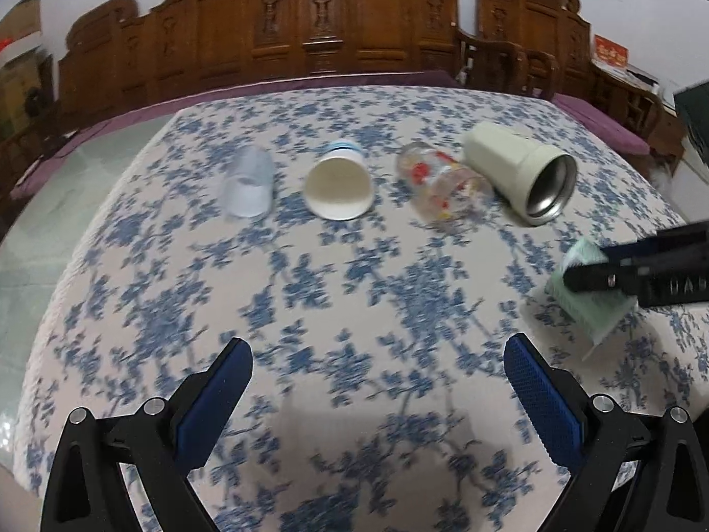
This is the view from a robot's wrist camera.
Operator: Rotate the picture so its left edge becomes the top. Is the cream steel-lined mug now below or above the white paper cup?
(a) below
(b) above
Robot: a
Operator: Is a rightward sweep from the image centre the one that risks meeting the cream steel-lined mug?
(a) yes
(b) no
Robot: a
